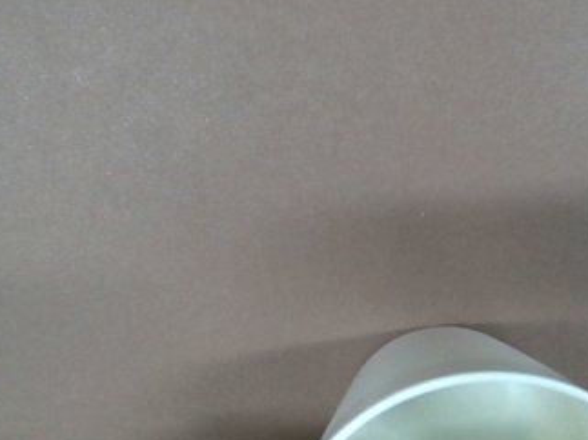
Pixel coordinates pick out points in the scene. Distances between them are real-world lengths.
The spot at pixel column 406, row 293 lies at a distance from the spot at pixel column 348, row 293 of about 0.017 m.
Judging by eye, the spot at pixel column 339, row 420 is 0.140 m from the camera.
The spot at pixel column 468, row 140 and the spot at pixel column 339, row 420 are 0.095 m apart.
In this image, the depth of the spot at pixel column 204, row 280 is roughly 0.207 m.
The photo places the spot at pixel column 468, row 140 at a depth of 0.198 m.
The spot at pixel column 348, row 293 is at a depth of 0.204 m.
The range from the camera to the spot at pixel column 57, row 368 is 0.212 m.
